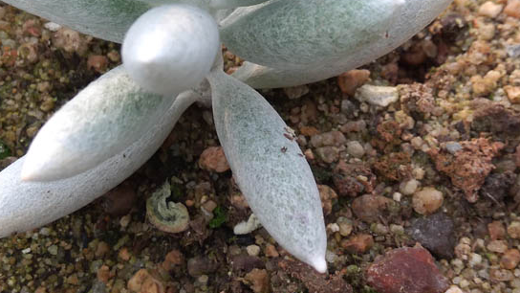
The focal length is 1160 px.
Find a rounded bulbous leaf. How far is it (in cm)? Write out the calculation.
Location: (93, 127)
Edge pixels: (22, 173), (175, 95)
Apparent span = √((175 − 22)² + (173 − 95)²) = 172 px
Physical span ≈ 2.8 cm
Depth = focal length × physical span ÷ apparent span = 1160 × 2.8 ÷ 172 = 18.9 cm
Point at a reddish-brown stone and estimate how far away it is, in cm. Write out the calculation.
Location: (406, 276)
Edge pixels: (365, 273), (446, 279)
Apparent span = √((446 − 365)² + (279 − 273)²) = 81 px
Physical span ≈ 1.6 cm
Depth = focal length × physical span ÷ apparent span = 1160 × 1.6 ÷ 81 = 22.9 cm
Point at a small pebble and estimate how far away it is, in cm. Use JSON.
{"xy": [378, 95], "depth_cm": 25.3}
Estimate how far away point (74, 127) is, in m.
0.19
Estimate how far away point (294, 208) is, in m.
0.20
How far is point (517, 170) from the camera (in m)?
0.24
